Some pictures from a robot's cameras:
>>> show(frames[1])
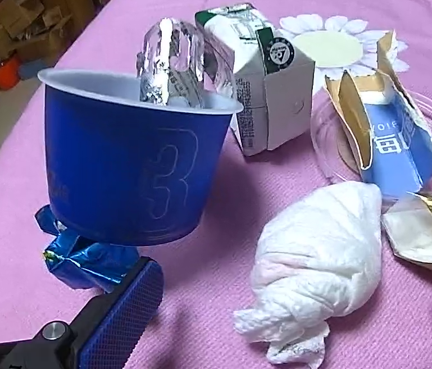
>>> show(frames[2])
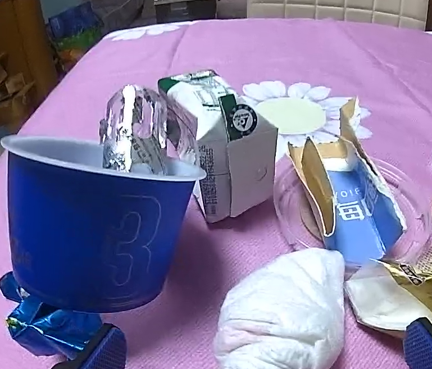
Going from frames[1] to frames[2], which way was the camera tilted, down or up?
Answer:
Up.
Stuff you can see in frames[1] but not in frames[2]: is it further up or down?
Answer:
Down.
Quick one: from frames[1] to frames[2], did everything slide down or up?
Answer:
Down.
